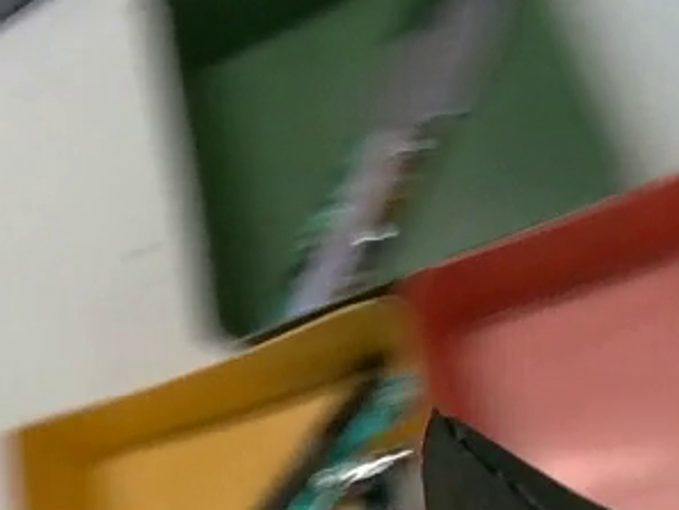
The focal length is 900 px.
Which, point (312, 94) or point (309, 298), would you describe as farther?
point (312, 94)

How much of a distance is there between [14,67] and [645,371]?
1.439 ft

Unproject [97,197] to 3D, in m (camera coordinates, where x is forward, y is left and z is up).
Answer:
(0.519, 0.143, 0.034)

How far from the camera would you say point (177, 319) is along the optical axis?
46.7cm

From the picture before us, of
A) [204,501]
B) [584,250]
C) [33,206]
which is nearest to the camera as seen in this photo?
[584,250]

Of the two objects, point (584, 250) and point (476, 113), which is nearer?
point (584, 250)

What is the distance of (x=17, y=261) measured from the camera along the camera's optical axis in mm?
529

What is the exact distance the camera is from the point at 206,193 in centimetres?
43.6

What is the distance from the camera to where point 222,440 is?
16.85 inches

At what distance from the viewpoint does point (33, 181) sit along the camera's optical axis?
0.55 metres

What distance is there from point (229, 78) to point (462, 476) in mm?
404

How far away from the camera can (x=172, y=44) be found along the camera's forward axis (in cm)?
46.9

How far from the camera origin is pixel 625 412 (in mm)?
361

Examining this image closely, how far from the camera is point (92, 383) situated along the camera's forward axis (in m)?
0.47

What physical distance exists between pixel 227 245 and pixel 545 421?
167 millimetres

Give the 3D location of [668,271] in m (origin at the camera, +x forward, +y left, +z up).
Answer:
(0.373, -0.129, -0.007)

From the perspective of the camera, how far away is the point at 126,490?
1.447ft

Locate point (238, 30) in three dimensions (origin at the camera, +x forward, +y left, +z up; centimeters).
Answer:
(49.9, 5.6, 12.2)

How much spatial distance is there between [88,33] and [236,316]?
257 millimetres

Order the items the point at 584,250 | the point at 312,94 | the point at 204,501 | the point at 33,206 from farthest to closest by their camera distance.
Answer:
the point at 33,206 → the point at 312,94 → the point at 204,501 → the point at 584,250

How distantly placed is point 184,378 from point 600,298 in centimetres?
17.6

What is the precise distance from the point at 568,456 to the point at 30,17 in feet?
1.48

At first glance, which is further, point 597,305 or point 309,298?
point 309,298
